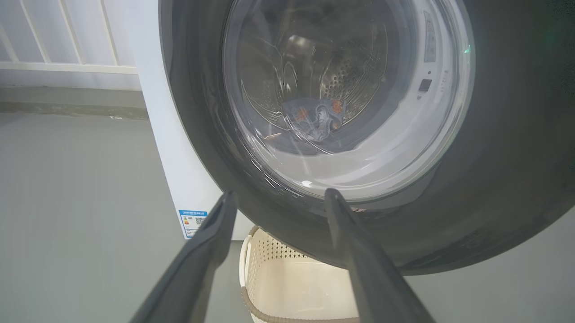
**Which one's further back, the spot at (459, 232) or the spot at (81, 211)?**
The spot at (81, 211)

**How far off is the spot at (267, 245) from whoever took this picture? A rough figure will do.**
51 centimeters

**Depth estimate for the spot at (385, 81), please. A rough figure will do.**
38 centimeters

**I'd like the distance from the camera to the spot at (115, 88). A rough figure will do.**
112 centimeters

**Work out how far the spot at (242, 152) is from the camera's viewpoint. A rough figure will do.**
38 centimeters

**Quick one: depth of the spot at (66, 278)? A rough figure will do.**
44 centimeters

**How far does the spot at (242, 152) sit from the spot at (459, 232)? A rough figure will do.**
32 centimeters

